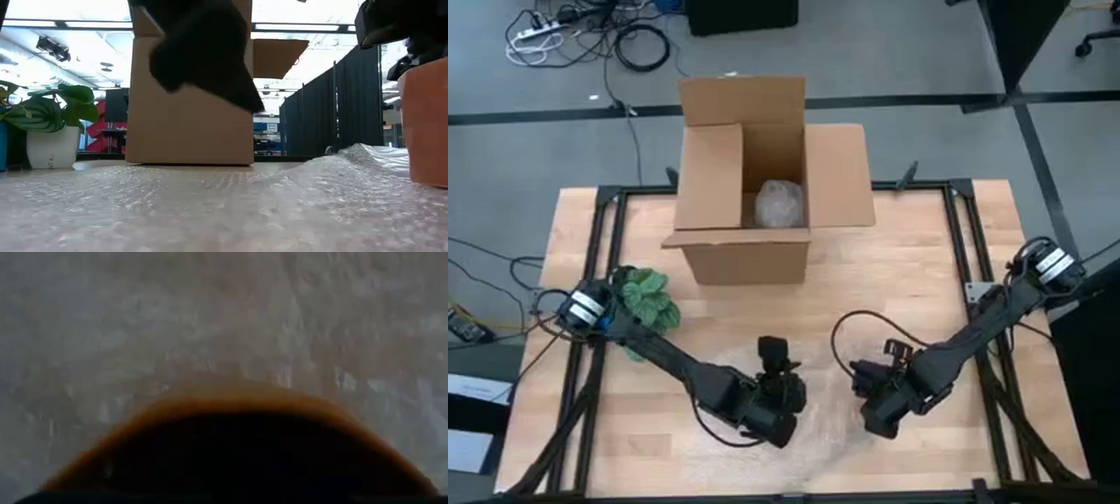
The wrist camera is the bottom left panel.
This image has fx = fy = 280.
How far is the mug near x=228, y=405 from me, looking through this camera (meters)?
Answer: 0.143
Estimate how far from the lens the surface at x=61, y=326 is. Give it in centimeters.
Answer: 13.0
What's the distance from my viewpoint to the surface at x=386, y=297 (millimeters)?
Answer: 142
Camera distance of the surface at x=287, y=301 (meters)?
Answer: 0.138
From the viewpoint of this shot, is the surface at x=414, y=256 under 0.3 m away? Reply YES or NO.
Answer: YES
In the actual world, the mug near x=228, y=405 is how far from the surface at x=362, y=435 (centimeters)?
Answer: 7.2
